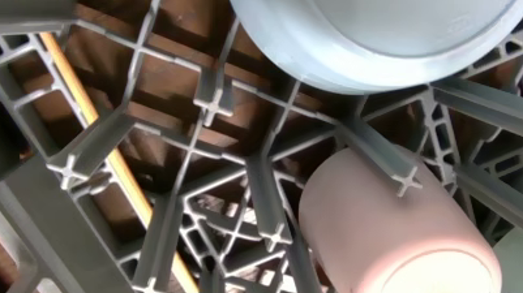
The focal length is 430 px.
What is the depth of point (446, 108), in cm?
22.8
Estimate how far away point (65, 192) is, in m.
0.22
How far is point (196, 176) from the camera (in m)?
0.24
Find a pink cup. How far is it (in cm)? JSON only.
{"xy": [404, 262], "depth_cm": 14.9}
